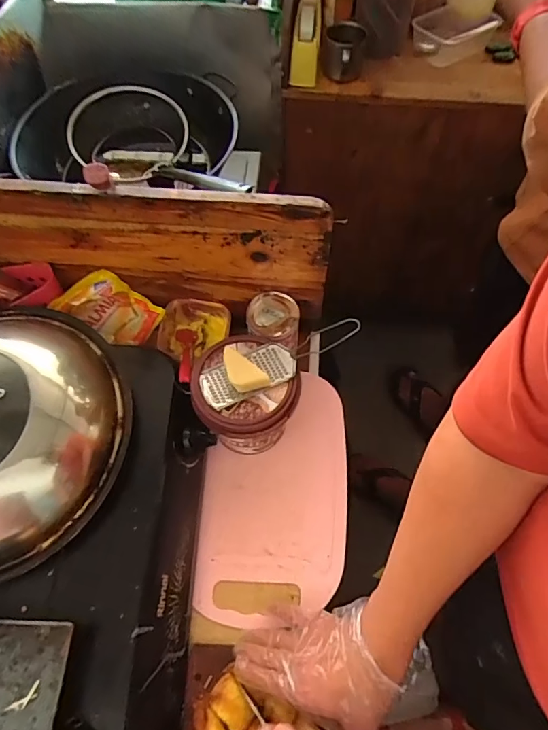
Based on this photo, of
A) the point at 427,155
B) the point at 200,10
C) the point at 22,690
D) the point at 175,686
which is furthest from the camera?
the point at 427,155

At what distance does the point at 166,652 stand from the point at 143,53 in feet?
3.095

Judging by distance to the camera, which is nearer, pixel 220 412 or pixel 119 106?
pixel 220 412

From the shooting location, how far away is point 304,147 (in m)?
1.091

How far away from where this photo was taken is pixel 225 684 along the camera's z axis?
48.5 cm

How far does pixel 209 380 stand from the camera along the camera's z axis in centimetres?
54.8

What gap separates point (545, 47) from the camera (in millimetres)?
673

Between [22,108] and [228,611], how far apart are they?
2.662ft

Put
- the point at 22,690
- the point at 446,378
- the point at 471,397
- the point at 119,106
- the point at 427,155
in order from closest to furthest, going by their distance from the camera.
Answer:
the point at 471,397 < the point at 22,690 < the point at 119,106 < the point at 427,155 < the point at 446,378

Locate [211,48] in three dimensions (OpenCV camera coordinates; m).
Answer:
(-0.106, -0.542, 0.785)

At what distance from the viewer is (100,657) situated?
457mm

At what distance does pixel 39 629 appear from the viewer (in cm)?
40.7

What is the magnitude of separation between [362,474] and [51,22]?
125.6cm

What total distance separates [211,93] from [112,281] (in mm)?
378

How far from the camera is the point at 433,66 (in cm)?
96.0

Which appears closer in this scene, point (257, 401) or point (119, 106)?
point (257, 401)

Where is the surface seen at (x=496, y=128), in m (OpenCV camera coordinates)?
(0.478, -0.509, 0.986)

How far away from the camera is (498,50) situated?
3.214 feet

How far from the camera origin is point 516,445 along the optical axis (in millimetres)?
305

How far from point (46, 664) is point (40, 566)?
0.106 m

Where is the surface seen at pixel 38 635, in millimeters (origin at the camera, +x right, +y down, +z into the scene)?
(-208, 238, 405)

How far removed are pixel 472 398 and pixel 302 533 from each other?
347 mm

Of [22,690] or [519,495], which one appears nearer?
[519,495]
